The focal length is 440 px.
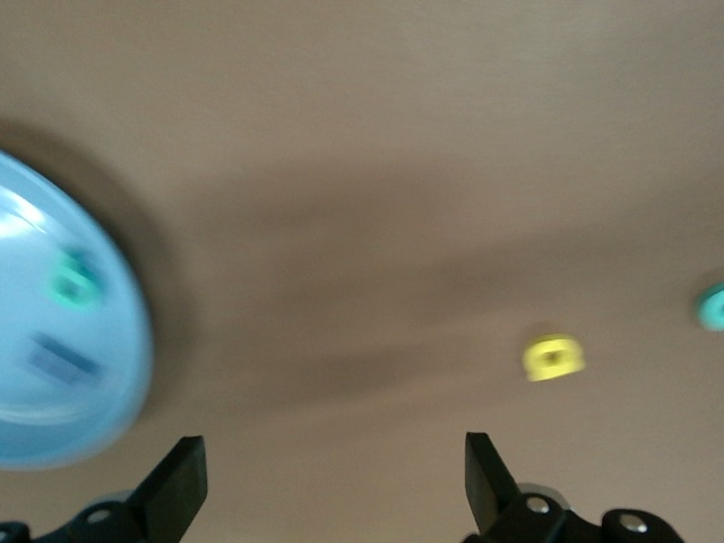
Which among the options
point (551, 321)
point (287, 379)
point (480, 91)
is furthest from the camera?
point (287, 379)

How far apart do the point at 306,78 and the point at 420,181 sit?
7.3 centimetres

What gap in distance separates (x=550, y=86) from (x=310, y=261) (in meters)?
0.145

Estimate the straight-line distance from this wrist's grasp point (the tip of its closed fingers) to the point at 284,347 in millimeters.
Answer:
102

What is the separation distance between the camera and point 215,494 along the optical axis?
0.302 m

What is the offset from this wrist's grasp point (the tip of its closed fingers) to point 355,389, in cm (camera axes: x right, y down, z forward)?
(0.4, 0.6, 10.2)

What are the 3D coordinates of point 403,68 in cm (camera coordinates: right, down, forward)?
(1.7, -9.6, 20.2)

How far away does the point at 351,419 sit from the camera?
0.898 feet

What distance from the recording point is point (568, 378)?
0.842 feet

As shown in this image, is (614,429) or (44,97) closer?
(44,97)

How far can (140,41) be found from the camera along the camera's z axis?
0.202m

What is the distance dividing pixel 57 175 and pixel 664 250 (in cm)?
31.9

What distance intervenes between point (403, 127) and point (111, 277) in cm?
17.3

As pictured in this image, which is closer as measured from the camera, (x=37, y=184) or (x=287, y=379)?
(x=37, y=184)

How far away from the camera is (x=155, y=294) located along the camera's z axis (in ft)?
0.814

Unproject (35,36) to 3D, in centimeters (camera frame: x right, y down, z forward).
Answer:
(-15.4, -11.2, 20.3)

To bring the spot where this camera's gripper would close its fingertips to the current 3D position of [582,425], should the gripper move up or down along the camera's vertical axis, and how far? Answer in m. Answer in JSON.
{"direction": "down", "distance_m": 0.030}

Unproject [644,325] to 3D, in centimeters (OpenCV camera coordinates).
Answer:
(15.5, 2.7, 24.2)

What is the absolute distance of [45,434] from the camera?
10.54 inches

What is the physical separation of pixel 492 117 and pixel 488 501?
6.51 inches

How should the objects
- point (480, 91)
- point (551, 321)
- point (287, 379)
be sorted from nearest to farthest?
1. point (480, 91)
2. point (551, 321)
3. point (287, 379)

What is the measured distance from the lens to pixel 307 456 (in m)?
0.286

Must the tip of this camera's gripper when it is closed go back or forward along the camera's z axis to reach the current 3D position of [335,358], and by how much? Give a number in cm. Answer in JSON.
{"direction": "forward", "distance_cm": 9.4}

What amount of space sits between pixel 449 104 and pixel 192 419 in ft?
0.789

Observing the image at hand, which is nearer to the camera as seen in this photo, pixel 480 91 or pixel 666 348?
pixel 480 91

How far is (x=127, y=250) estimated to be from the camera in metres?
0.239

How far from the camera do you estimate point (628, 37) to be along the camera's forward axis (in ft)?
0.634
